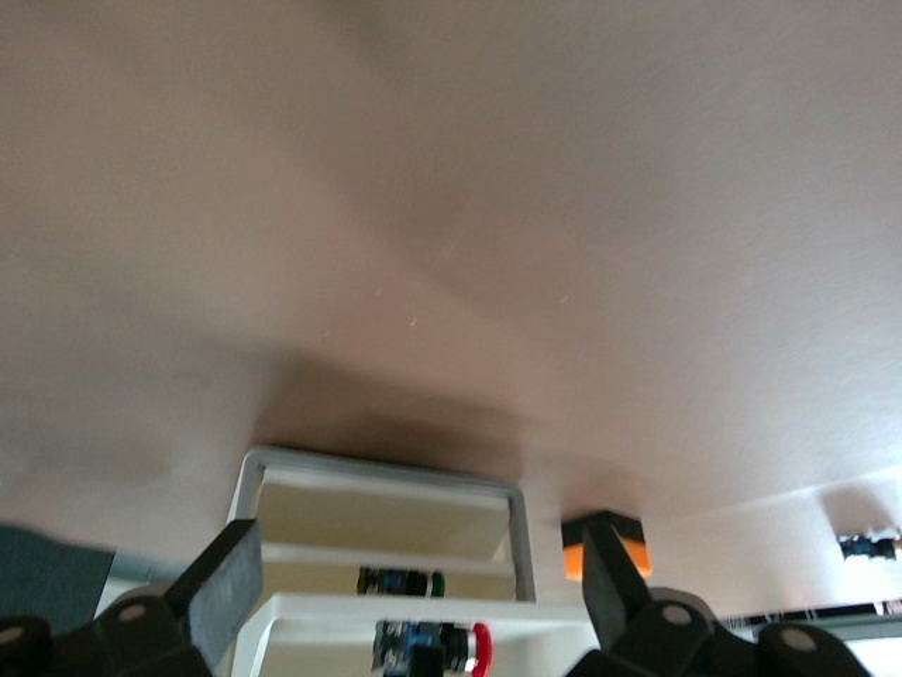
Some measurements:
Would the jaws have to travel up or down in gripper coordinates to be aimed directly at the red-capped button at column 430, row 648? down
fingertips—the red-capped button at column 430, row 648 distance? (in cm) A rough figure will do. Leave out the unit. 24
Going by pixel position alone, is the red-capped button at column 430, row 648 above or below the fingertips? below
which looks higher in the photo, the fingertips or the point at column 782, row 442 the point at column 782, row 442
